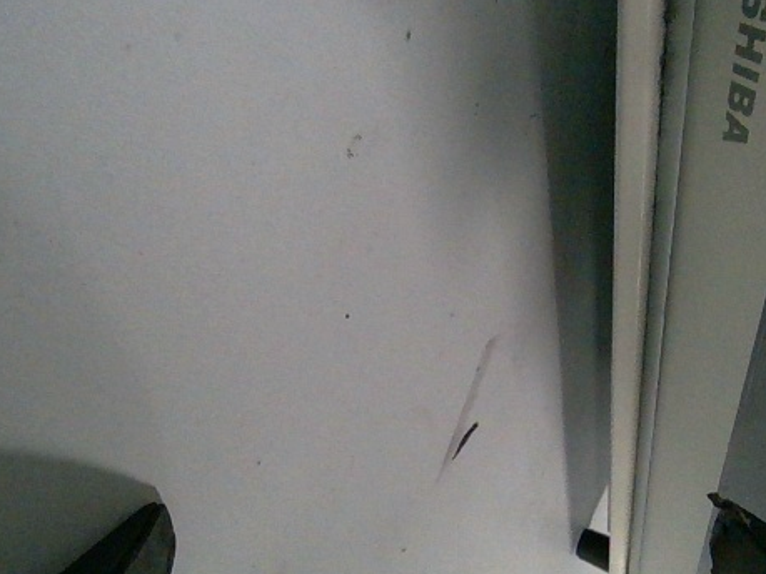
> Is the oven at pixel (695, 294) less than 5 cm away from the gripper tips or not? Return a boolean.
False
